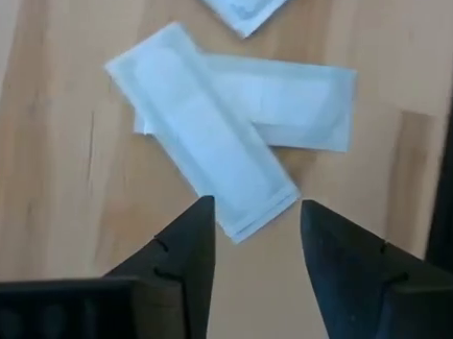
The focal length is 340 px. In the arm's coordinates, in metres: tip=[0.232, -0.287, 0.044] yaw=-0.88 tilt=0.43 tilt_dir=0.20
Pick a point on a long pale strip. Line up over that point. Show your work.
Long pale strip: at (227, 163)
Going straight down, the gripper lands at: (241, 203)
Error right in the image ≈ -0.006 m
Error up in the image ≈ 0.016 m
Image right, in the arm's axes = (cos(yaw), sin(yaw)) = (cos(-0.88), sin(-0.88)) = (0.637, -0.771)
Image up, in the arm's axes = (-sin(yaw), cos(yaw)) = (0.771, 0.637)
Move = error right × image right + error up × image up = -0.006 × (0.637, -0.771) + 0.016 × (0.771, 0.637) = (0.009, 0.015) m
New position = tip + move = (0.232, -0.287) + (0.009, 0.015) = (0.241, -0.272) m
Distance to move = √(0.009² + 0.015²) = 0.017 m
Lined up already (within 0.02 m)? 0.017 < 0.02, so yes
